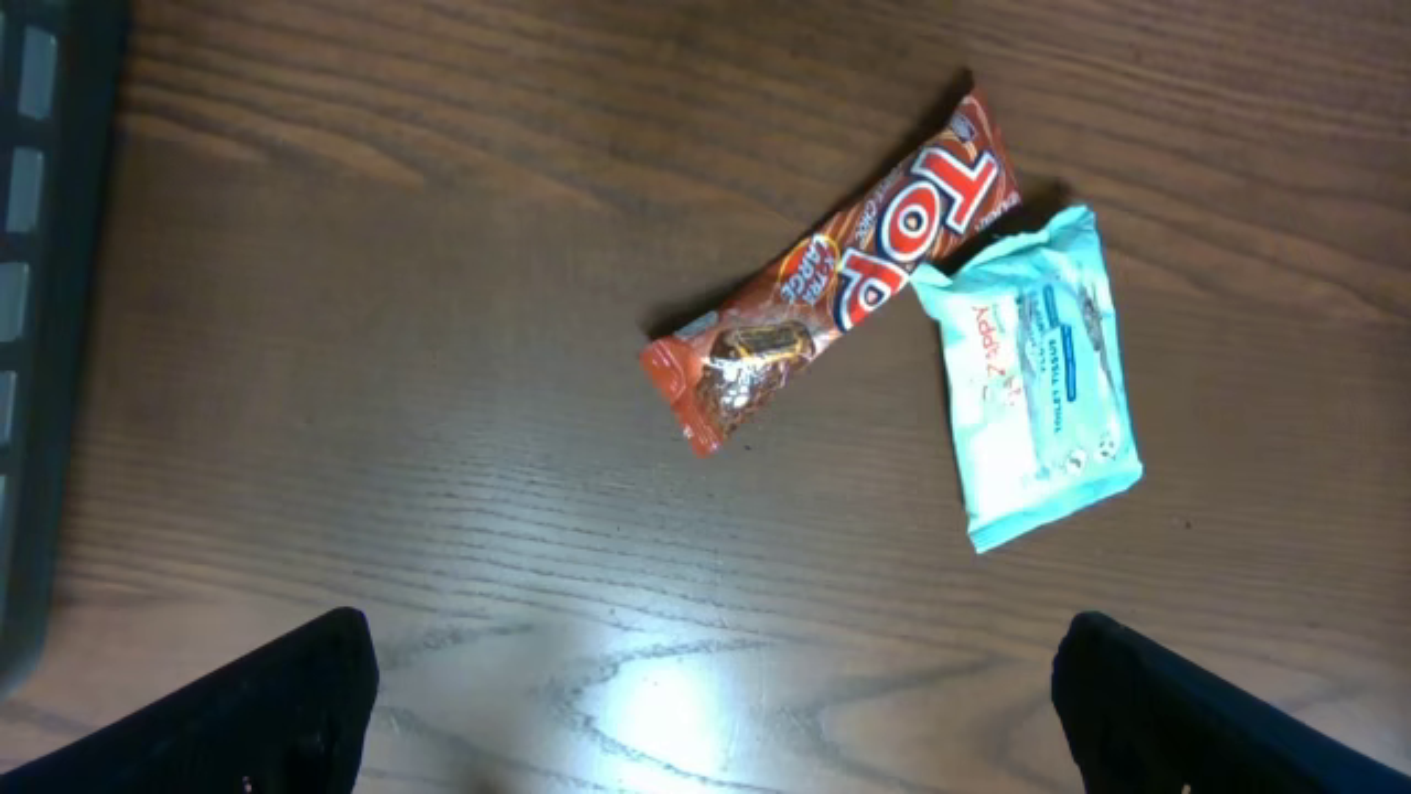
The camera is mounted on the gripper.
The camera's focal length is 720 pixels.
### Would a person facing the camera see the pale mint packet at pixel column 1021, row 309 to the right of the red candy bar?
[1] no
[2] yes
[1] no

### A list of the two items meant to run from left to right was accidentally written right to left. Which item heads that mistaken list, the red candy bar or the pale mint packet at pixel column 1021, row 309?
[1] the pale mint packet
[2] the red candy bar
[1] the pale mint packet

